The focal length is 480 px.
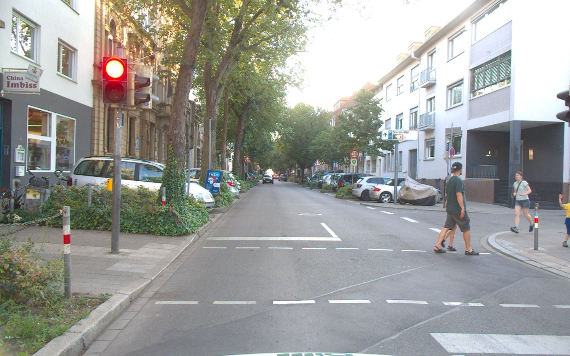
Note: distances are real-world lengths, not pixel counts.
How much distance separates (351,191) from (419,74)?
12462 millimetres

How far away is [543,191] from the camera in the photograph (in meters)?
24.8

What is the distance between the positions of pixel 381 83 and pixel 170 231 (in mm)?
41898

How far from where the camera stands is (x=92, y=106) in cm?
2213

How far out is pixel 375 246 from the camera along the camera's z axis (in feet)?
33.1

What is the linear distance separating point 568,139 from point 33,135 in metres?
23.2

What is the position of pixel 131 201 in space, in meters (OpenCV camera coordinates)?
(-3.79, 0.60, 11.47)

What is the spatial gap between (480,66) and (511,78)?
401cm

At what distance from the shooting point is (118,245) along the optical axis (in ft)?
27.3

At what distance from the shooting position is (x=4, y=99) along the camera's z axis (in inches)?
584

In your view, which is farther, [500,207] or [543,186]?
[543,186]

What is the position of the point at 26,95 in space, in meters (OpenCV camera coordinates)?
(-8.08, -2.33, 14.74)

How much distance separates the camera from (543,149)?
24870 millimetres

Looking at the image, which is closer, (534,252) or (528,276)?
(528,276)

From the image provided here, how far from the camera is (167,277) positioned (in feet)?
23.0

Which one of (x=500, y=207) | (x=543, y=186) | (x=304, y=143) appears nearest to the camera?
(x=500, y=207)

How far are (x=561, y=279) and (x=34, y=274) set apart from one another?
7329 mm

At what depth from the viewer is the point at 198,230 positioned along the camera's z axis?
37.4 ft

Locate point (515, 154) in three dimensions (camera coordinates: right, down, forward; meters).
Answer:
(10.80, -0.95, 22.97)

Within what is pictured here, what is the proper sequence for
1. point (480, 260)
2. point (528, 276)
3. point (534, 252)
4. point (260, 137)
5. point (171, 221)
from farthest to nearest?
point (260, 137)
point (171, 221)
point (534, 252)
point (480, 260)
point (528, 276)

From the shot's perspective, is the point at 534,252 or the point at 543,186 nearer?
the point at 534,252

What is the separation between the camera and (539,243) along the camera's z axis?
10923mm

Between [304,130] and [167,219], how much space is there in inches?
2214
